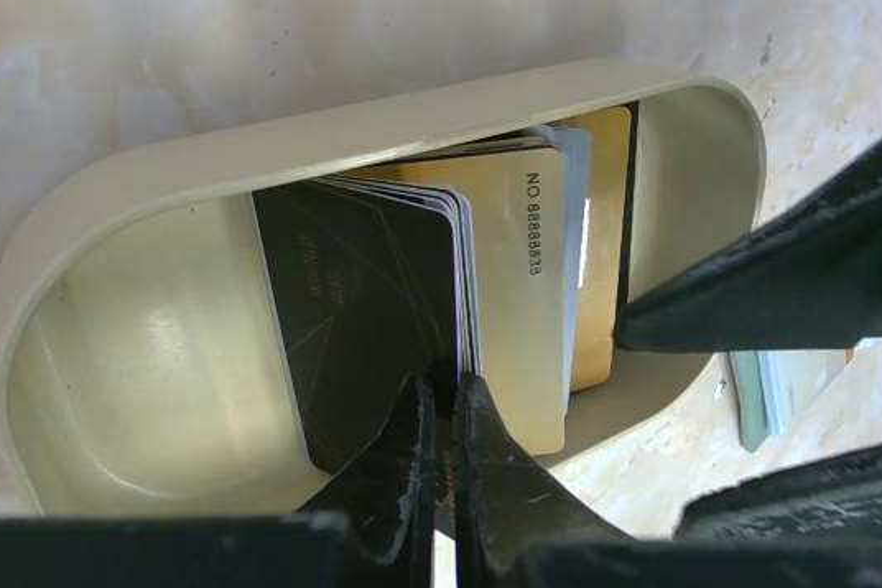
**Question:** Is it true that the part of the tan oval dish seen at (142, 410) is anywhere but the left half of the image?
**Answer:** no

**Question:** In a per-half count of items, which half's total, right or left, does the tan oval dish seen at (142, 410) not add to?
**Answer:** right

